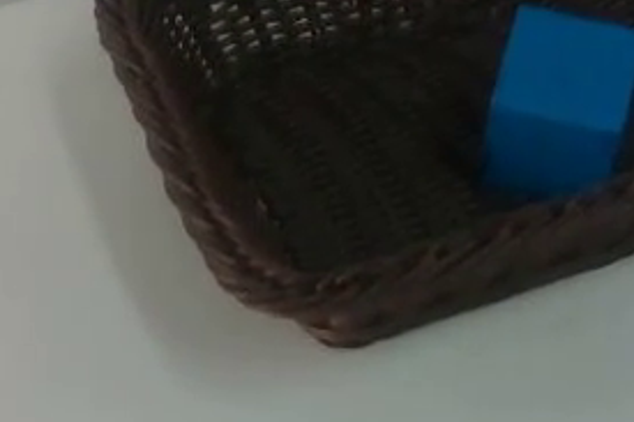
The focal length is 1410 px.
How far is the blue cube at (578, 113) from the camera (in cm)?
50.8
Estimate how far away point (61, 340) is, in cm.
53.2
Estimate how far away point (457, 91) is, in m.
0.587
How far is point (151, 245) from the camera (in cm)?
55.8
